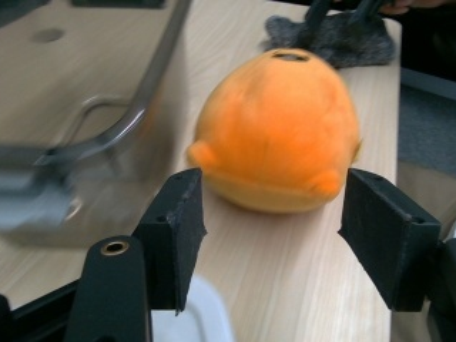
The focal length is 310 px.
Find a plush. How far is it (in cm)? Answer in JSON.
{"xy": [275, 131], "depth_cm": 19.9}
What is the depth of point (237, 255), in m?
0.24
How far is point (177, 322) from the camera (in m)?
0.20
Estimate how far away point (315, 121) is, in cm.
20.6
